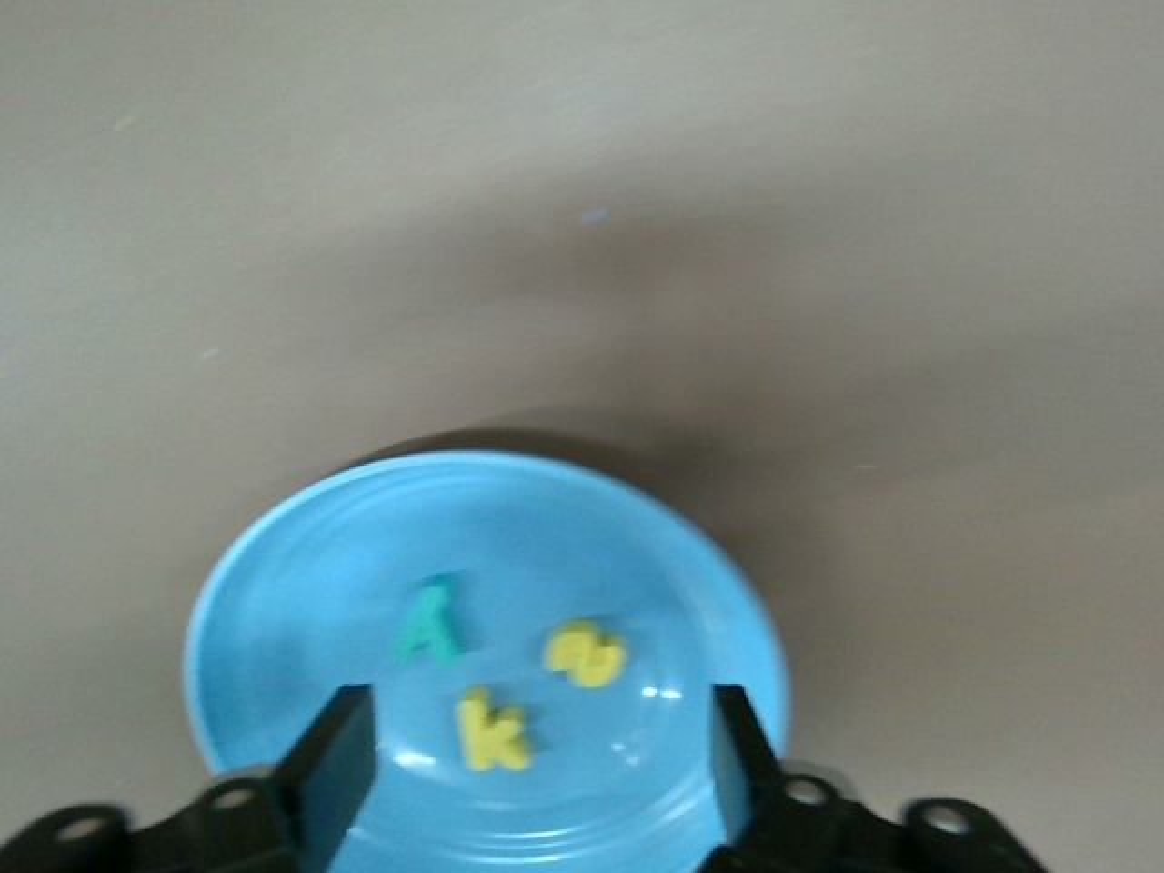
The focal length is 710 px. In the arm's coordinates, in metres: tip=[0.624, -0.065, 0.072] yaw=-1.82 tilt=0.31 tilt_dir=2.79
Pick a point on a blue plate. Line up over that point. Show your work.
Blue plate: at (528, 544)
Spot straight below the gripper: (562, 550)
Error right in the picture: about -0.011 m
Error up in the picture: about 0.001 m
Picture right, in the arm's axes = (cos(yaw), sin(yaw)) = (cos(-1.82), sin(-1.82)) = (-0.247, -0.969)
Picture up, in the arm's axes = (-sin(yaw), cos(yaw)) = (0.969, -0.247)
Move = error right * picture right + error up * picture up = -0.011 * (-0.247, -0.969) + 0.001 * (0.969, -0.247) = (0.004, 0.010) m
Goal = tip + move = (0.624, -0.065) + (0.004, 0.010) = (0.628, -0.055) m
Length of the move = sqrt(0.004^2 + 0.010^2) = 0.011 m
Lined up already (within 0.02 m)? 0.011 < 0.02, so yes
